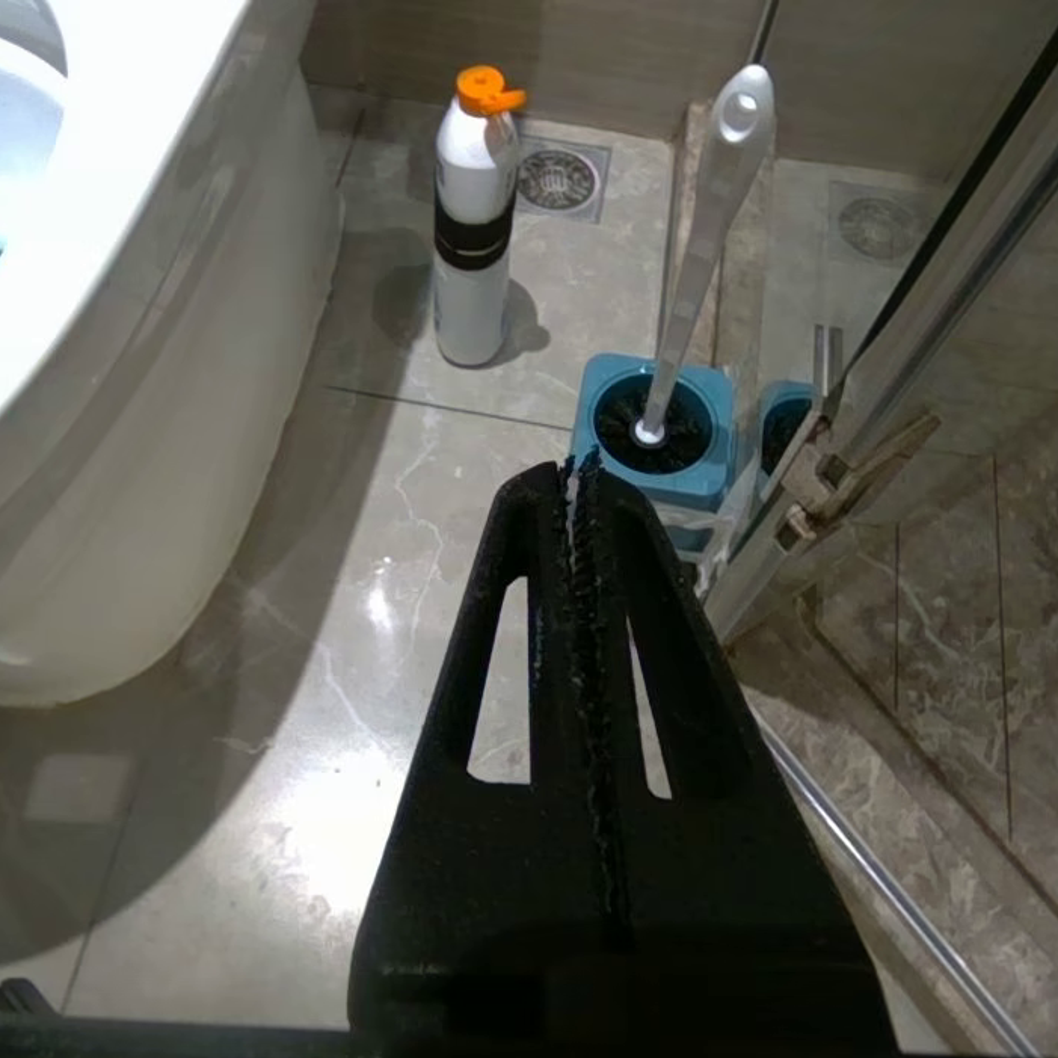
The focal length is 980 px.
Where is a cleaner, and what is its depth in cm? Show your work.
Pixel: (476, 175)
Edges: (435, 212), (512, 219)
Size in pixels = √((512 - 435)² + (219 - 212)²) = 77 px
Physical size ≈ 5.6 cm
Distance = focal length · physical size / size in pixels = 980 · 5.6 / 77 = 71.3 cm
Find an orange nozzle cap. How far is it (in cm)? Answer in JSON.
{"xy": [489, 100], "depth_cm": 62.9}
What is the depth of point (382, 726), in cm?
71.6
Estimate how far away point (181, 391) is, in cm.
61.0
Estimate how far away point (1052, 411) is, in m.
0.827
